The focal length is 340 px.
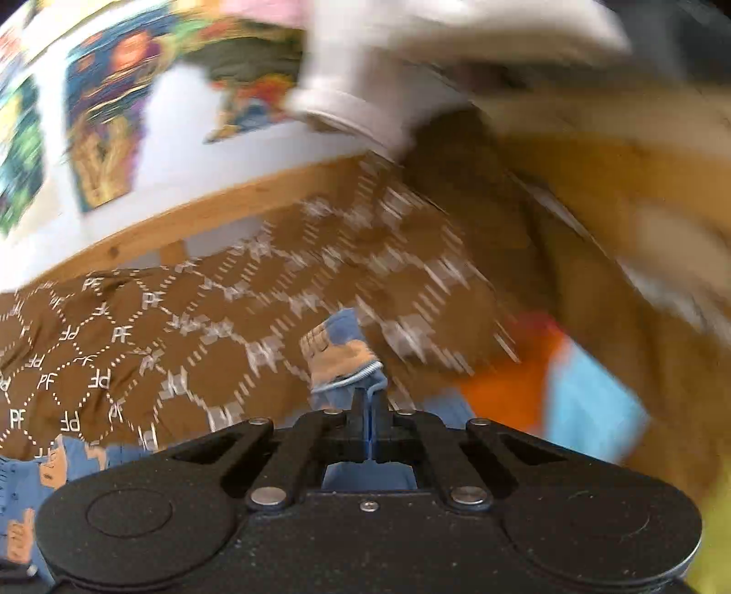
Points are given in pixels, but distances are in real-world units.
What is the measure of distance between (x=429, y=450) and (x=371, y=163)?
36.9 cm

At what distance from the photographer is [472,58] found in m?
0.22

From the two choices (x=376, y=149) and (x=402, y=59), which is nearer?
(x=402, y=59)

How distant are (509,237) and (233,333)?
0.29m

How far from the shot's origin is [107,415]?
292mm

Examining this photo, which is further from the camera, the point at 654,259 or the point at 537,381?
the point at 654,259

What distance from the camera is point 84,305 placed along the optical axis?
0.39 metres

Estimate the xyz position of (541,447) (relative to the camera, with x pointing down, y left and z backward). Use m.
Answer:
(0.032, -0.041, -0.071)

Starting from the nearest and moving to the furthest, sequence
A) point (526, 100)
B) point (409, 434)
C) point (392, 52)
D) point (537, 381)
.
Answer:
point (409, 434) < point (537, 381) < point (392, 52) < point (526, 100)

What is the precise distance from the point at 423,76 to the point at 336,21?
342 mm

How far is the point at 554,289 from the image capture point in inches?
8.80

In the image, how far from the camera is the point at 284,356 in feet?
0.97

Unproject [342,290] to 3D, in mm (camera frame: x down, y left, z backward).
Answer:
(-23, 26, -319)

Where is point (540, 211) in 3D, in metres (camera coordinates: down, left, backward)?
(-0.104, -0.171, -0.304)

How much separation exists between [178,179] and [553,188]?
1.915ft

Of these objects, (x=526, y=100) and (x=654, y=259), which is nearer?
(x=654, y=259)

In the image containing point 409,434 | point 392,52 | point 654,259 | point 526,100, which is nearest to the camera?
point 409,434

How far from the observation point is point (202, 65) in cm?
41.5

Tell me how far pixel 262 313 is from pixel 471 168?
0.27m

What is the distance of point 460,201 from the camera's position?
33.3 centimetres

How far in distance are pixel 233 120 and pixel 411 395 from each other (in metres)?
0.53

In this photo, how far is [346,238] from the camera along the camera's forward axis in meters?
0.37

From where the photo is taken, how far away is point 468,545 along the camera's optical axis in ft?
0.13
